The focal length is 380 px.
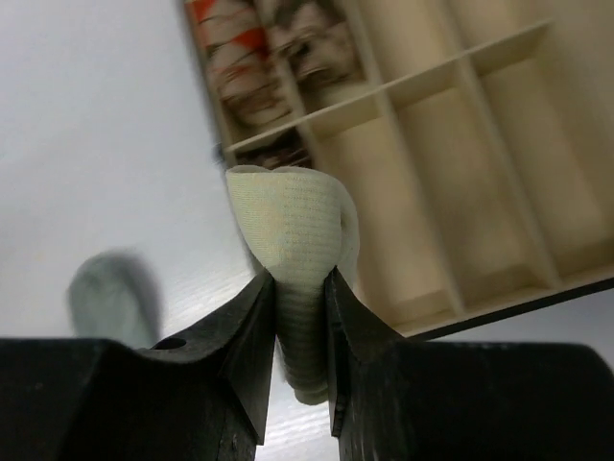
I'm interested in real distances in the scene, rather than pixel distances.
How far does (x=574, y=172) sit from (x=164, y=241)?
0.328 meters

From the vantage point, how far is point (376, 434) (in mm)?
50

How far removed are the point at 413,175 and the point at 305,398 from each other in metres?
0.196

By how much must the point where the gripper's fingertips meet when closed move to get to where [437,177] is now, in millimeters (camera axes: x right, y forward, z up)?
(98, 133, 57)

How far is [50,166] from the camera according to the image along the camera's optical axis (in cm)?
37.3

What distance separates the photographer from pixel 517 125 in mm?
271

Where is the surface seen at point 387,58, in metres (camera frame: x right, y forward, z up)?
(0.054, 0.278, 0.126)

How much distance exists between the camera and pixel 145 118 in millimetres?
353

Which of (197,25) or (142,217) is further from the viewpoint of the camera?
(142,217)

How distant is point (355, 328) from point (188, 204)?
0.281m

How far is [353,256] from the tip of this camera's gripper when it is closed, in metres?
0.022

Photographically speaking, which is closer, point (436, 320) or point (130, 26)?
point (436, 320)

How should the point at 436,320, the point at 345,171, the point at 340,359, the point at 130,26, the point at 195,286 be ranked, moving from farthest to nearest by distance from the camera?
the point at 130,26, the point at 195,286, the point at 345,171, the point at 436,320, the point at 340,359

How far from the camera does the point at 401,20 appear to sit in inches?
10.96

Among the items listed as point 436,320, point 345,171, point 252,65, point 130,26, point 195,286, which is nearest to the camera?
point 436,320

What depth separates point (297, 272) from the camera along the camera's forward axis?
124mm

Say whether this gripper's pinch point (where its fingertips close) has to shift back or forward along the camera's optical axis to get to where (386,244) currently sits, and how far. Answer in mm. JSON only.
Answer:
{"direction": "forward", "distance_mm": 137}

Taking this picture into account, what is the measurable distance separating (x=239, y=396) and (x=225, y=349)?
1.6cm

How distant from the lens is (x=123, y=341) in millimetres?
329

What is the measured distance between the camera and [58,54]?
1.261 feet

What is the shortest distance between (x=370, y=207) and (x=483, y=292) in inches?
3.99

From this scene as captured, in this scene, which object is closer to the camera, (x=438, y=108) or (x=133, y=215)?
(x=438, y=108)

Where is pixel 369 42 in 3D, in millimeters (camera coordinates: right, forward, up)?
(38, 261, 129)

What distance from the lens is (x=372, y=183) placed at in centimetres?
29.4

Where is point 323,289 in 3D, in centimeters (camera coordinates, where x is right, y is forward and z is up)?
(0.3, 12.8, -2.1)

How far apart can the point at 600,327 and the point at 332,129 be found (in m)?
0.235

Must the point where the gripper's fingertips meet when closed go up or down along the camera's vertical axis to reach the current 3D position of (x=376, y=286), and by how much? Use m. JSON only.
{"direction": "down", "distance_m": 0.025}
